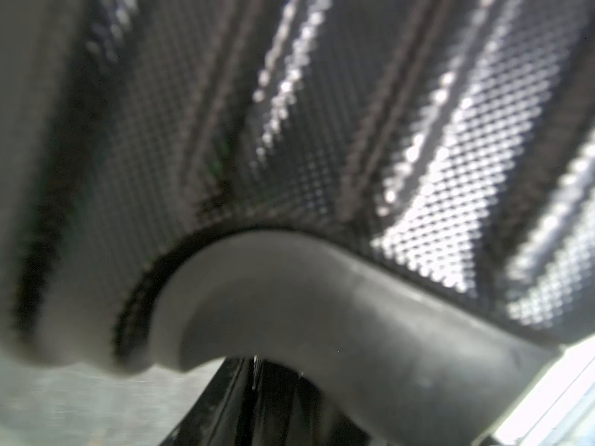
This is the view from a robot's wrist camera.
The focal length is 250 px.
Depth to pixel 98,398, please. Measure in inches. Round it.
11
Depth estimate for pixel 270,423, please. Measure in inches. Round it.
3
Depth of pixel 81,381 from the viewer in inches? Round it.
11
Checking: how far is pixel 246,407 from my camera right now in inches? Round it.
3
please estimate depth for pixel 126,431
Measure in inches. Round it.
12
